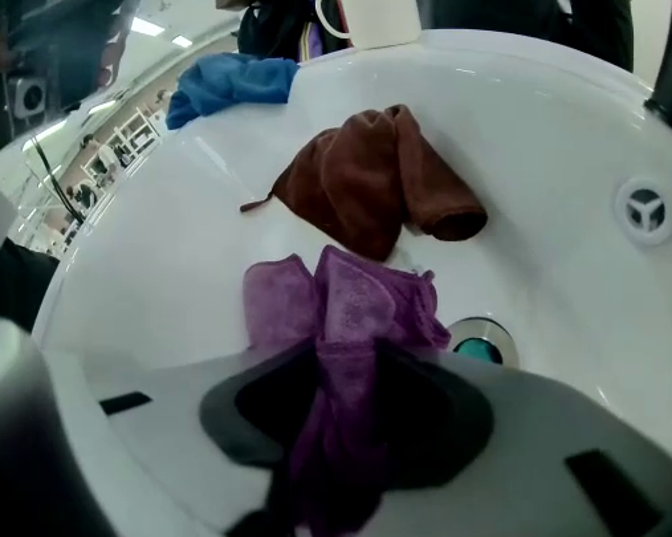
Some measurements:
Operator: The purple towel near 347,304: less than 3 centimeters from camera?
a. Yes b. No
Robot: b. No
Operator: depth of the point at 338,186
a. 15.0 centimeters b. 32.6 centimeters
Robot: a. 15.0 centimeters
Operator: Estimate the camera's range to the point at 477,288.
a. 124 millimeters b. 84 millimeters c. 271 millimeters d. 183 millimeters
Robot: a. 124 millimeters
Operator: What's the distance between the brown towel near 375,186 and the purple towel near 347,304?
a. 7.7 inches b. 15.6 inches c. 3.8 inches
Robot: c. 3.8 inches
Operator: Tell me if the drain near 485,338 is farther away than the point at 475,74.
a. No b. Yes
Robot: b. Yes
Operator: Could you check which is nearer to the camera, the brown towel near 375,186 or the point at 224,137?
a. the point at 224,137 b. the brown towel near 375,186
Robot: b. the brown towel near 375,186
